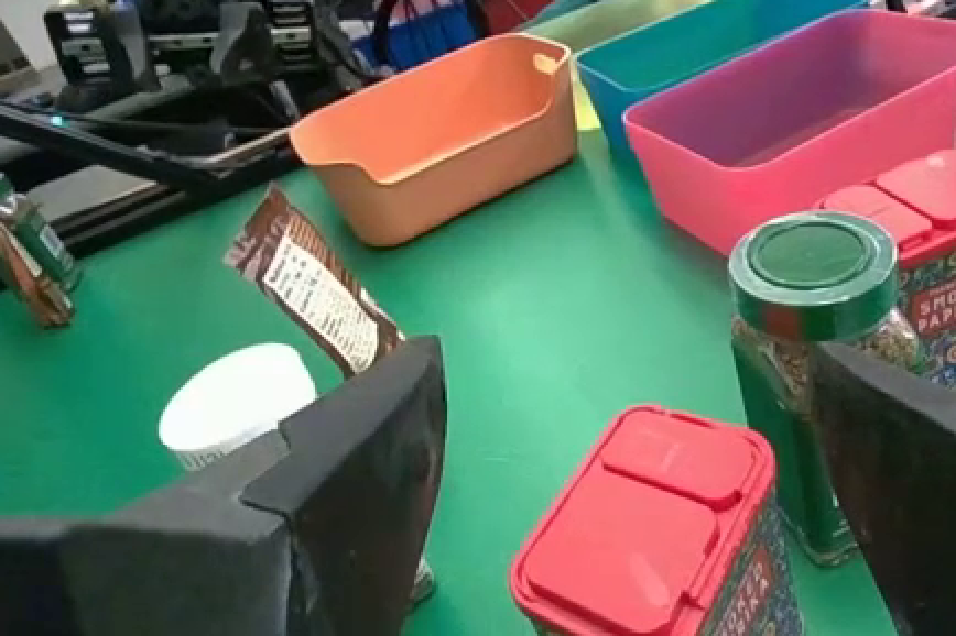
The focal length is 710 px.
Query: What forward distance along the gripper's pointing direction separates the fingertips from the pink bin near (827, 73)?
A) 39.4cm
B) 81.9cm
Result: A
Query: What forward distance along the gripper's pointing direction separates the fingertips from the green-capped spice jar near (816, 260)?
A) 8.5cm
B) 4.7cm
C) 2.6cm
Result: A
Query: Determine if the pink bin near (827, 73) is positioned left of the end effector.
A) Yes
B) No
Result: B
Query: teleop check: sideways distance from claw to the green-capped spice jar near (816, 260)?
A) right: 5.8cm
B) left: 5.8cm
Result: A
